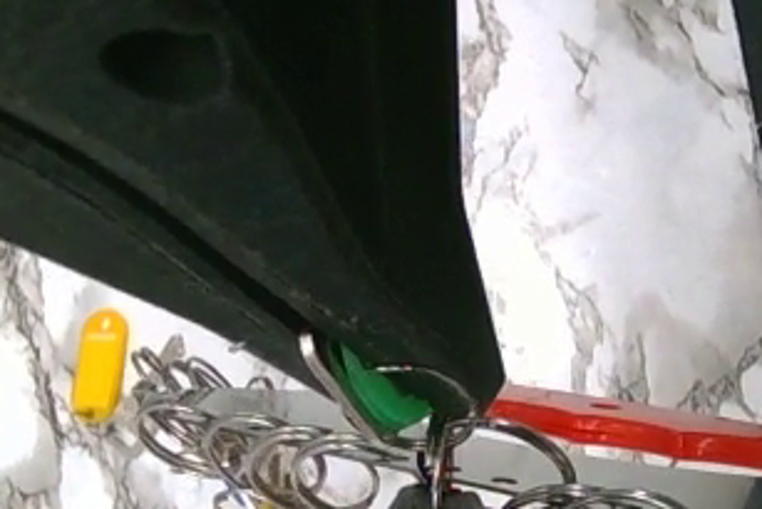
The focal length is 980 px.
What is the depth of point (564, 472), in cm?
16.3
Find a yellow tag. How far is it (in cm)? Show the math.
Pixel: (105, 338)
Edge pixels: (90, 419), (110, 310)
Span in the image = sqrt((110 - 90)**2 + (419 - 310)**2) = 111 px
Actual span ~ 4.8 cm
Depth = focal length * actual span / span in the image = 980 * 4.8 / 111 = 42.4 cm
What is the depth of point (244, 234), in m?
0.09
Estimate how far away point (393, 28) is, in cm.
11.8
